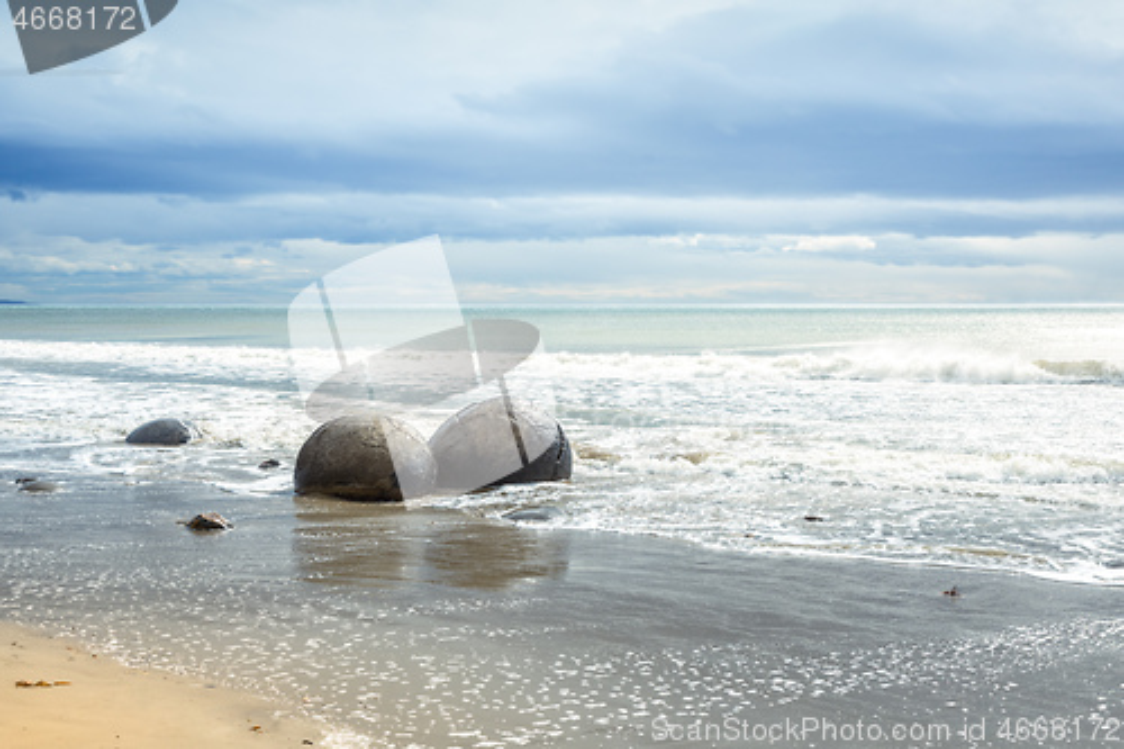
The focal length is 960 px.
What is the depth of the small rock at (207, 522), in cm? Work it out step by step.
Edges: (181, 522), (230, 522)
True size ≈ 38.4 cm
Apparent size = 230 - 181 = 49 px
Depth = focal length · true size / apparent size = 960 · 38.4 / 49 = 752.3 cm
